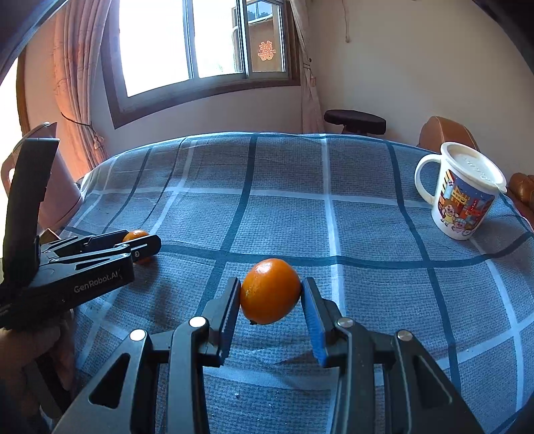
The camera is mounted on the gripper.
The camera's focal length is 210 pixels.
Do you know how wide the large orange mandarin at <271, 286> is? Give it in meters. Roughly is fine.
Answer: 0.03 meters
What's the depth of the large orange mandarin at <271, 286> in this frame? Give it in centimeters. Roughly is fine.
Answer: 11 centimeters
